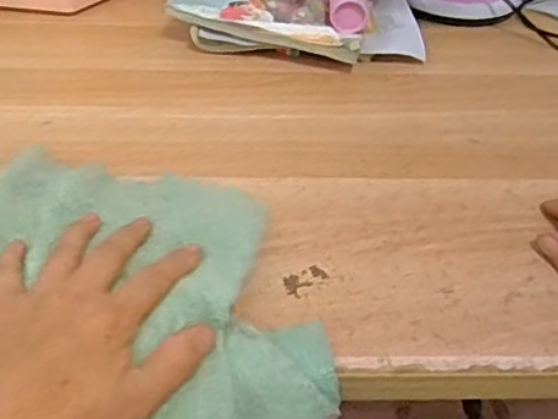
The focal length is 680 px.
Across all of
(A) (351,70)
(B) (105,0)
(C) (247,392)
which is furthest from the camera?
(B) (105,0)

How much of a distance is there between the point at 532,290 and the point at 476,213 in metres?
0.069

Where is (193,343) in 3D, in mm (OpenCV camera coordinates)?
(-44, 66, 360)

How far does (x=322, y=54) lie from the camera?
1.978ft

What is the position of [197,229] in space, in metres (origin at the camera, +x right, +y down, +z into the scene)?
(-0.052, 0.010, 0.432)

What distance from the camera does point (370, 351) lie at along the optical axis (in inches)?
15.50

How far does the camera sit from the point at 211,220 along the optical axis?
1.443 feet

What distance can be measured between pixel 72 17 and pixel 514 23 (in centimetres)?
46.0

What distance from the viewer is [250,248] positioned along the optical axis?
1.384 ft

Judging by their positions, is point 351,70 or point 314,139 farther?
point 351,70

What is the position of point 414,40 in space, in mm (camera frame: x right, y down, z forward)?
(130, -163, 648)

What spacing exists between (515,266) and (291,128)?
0.193m

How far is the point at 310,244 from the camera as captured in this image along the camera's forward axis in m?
0.450

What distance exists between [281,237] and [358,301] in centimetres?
6.5

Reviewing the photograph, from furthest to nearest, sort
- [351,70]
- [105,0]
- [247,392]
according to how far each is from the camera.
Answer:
1. [105,0]
2. [351,70]
3. [247,392]

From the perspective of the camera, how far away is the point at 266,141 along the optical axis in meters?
0.530

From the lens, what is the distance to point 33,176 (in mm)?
454

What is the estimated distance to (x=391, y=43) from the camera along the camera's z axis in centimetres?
64.6

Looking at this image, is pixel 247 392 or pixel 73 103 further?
pixel 73 103

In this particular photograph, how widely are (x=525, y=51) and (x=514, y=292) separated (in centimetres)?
32.8

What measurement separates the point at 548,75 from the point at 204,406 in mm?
463

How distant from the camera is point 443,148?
548 mm
